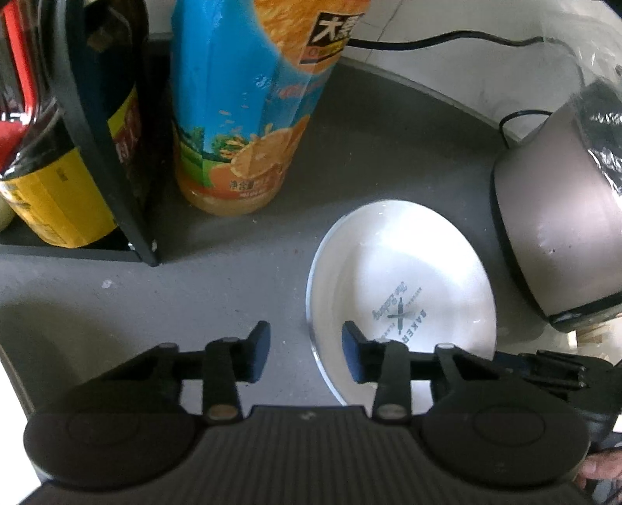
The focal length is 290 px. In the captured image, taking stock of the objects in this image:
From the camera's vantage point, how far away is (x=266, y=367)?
0.586 ft

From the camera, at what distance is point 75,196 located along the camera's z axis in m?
0.105

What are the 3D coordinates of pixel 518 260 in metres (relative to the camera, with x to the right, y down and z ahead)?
(0.238, 0.002, 0.260)

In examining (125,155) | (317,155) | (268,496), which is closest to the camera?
(268,496)

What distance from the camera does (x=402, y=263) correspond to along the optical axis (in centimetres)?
21.3

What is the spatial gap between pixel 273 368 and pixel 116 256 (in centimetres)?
12.7

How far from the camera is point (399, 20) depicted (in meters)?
0.201

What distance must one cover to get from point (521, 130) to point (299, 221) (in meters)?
0.405

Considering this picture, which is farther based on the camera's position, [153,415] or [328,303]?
[328,303]

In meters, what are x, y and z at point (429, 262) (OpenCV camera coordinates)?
(0.100, 0.003, 0.220)

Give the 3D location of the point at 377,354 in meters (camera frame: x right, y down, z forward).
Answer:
(0.026, 0.035, 0.101)

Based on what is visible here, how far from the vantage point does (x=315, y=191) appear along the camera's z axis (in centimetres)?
23.5

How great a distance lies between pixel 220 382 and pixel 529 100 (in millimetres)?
469

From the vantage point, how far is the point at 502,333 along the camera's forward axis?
25.4 centimetres

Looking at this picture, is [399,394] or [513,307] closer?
[399,394]

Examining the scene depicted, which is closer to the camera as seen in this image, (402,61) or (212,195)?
(212,195)

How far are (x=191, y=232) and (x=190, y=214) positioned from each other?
0.049 ft

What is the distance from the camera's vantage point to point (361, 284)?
0.201m

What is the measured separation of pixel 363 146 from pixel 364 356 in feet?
0.749

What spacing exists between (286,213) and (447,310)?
0.506 ft

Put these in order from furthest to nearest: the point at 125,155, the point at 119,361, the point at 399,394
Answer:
the point at 119,361
the point at 125,155
the point at 399,394

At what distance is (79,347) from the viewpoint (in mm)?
142

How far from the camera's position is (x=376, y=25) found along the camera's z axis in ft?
0.692
